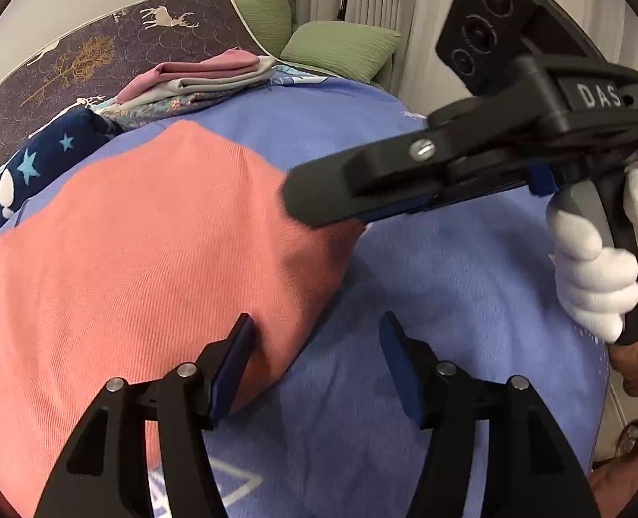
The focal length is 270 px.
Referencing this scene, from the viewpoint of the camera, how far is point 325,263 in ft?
0.41

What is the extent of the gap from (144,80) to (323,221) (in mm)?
384

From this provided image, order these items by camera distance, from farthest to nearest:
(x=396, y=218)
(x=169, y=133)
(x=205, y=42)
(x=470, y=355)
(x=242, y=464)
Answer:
1. (x=205, y=42)
2. (x=169, y=133)
3. (x=396, y=218)
4. (x=470, y=355)
5. (x=242, y=464)

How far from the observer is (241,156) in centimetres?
17.5

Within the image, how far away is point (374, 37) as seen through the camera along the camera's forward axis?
76.1 centimetres

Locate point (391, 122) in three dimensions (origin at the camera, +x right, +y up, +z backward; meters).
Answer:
(0.106, 0.199, -0.340)

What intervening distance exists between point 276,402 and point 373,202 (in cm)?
9.2

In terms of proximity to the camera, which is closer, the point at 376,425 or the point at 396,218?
the point at 376,425

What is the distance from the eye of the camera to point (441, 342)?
4.84 inches

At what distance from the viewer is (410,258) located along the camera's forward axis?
0.16 metres

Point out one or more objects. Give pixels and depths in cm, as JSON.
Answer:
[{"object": "blue bedspread", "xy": [451, 294], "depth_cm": 14.1}, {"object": "coral cloth", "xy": [148, 251], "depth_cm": 13.5}]

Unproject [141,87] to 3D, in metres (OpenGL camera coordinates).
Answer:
(-0.260, 0.247, -0.260)

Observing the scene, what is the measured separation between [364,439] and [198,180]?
188mm

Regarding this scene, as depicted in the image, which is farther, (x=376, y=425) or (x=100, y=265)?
(x=100, y=265)

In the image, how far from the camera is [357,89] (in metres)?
0.48

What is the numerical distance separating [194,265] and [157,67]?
29.5 centimetres

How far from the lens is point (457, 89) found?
2.752 ft

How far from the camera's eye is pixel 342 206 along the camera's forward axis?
0.07m
